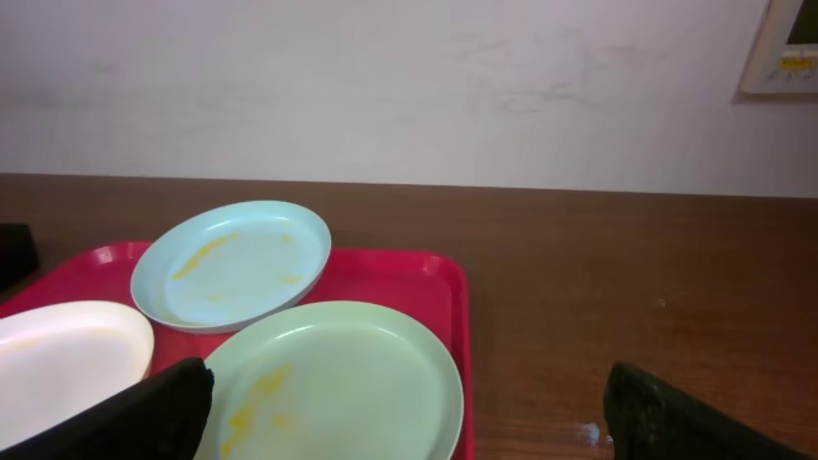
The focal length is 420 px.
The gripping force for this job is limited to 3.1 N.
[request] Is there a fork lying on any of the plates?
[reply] No, there is no fork.
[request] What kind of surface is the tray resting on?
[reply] It is resting on a dark brown, wood-like tabletop against a pale wall.
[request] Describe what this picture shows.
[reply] Three pale plates, at least two with yellowish smears, sit on a red tray on a brown table, with dark gripper fingers at the bottom edge.
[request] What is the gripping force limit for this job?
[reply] 3.1 N
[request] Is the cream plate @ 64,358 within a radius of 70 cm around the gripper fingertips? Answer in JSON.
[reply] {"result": true}
